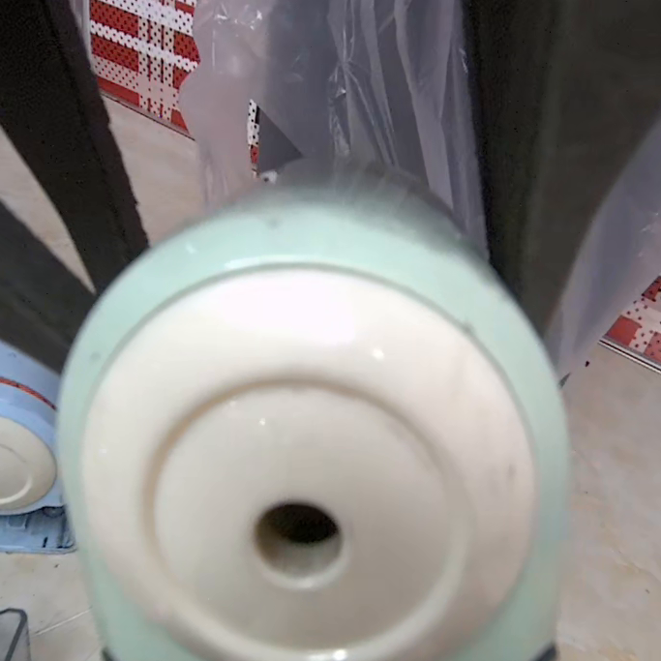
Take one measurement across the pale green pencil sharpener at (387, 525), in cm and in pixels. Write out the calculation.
Real size ≈ 5.0 cm
Edges: (75, 525), (563, 525)
Apparent size = 563 − 75 = 488 px
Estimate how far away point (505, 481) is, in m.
0.061
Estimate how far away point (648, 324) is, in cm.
58.1
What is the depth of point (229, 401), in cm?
5.9
